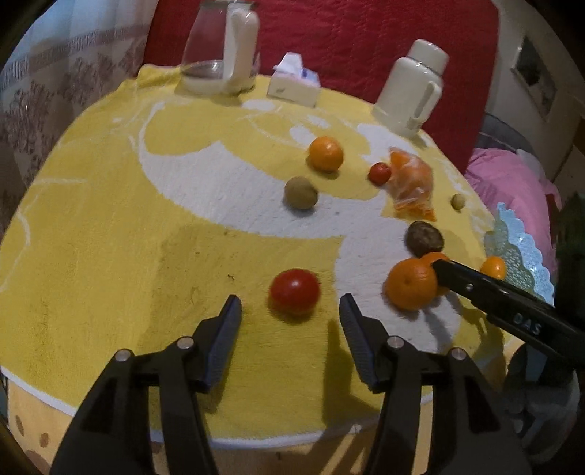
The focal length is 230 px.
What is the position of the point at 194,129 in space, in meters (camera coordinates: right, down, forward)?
(-0.115, -0.134, 0.228)

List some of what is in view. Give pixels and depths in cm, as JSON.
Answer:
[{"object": "red tomato", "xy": [294, 291], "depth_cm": 11.9}]

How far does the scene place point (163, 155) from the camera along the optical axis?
0.190 m

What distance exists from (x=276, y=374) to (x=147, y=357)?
0.229ft

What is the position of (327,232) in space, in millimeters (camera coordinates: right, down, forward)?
(30, -8, 184)

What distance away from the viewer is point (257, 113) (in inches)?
11.22

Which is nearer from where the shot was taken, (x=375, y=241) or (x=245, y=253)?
(x=245, y=253)

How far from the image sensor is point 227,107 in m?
0.279

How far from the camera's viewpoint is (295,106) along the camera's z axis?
13.41 inches

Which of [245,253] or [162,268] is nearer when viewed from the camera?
[162,268]

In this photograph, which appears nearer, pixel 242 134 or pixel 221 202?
pixel 221 202

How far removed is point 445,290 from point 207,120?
32.1 cm

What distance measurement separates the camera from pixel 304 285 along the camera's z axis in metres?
0.121

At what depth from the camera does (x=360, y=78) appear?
0.733 metres

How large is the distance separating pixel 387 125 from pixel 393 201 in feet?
0.972

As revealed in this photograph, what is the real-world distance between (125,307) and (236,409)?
0.285 ft

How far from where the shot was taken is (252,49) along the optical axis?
23.6 cm

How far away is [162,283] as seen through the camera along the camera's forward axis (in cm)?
12.2
